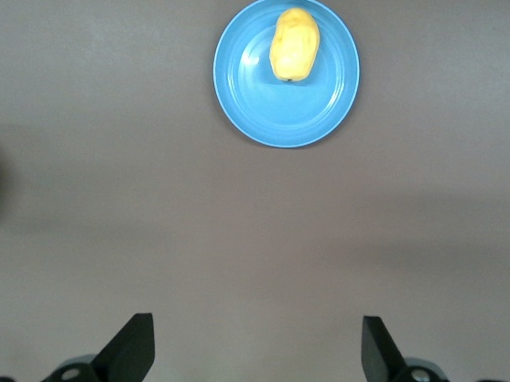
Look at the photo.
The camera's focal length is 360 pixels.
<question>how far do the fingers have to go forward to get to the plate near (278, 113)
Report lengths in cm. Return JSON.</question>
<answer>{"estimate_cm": 36.5}</answer>
